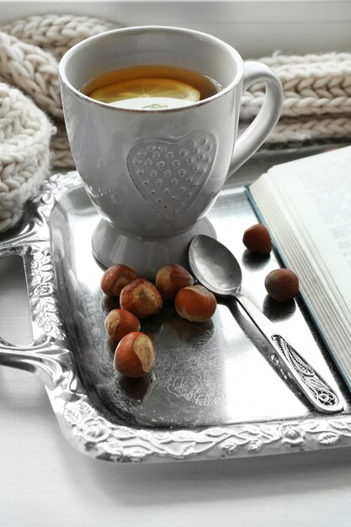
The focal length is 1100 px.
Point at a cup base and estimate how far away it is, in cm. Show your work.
Pixel: (144, 247)
Edges: (93, 250), (215, 236)
Apparent span = √((215 - 93)² + (250 - 236)²) = 123 px
True span ≈ 6.1 cm
Depth = focal length · true span / apparent span = 1100 · 6.1 / 123 = 54.6 cm
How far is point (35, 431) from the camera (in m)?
0.48
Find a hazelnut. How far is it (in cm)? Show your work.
Pixel: (135, 354)
Edges: (126, 376), (141, 332)
Apparent span = √((141 - 126)² + (376 - 332)²) = 46 px
True span ≈ 2.0 cm
Depth = focal length · true span / apparent span = 1100 · 2.0 / 46 = 47.8 cm
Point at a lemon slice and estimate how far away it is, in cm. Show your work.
Pixel: (147, 93)
Edges: (89, 94), (199, 92)
Apparent span = √((199 - 89)² + (94 - 92)²) = 110 px
True span ≈ 5.3 cm
Depth = focal length · true span / apparent span = 1100 · 5.3 / 110 = 53.0 cm
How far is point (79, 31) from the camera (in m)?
0.63
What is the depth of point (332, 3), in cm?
68.1
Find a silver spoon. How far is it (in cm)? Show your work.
Pixel: (229, 285)
Edges: (192, 240), (335, 412)
Apparent span = √((335 - 192)² + (412 - 240)²) = 224 px
True span ≈ 10.7 cm
Depth = focal length · true span / apparent span = 1100 · 10.7 / 224 = 52.5 cm
